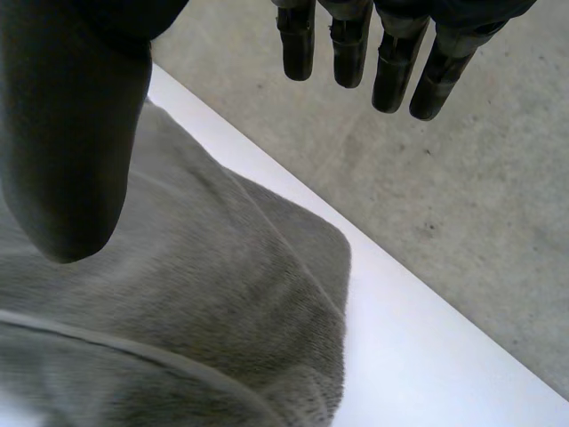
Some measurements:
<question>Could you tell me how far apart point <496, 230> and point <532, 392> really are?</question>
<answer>8.3 inches</answer>
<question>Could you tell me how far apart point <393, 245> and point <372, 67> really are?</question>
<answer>11.7 inches</answer>
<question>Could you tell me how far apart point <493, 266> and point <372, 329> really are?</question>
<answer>10.0 inches</answer>
